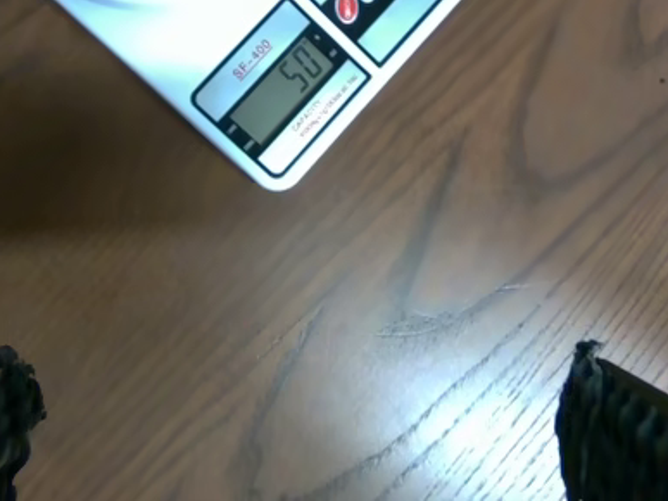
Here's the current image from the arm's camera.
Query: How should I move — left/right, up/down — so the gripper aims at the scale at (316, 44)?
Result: 1cm to the right / 2cm up.
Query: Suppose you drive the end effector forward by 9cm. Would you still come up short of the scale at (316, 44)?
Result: Yes.
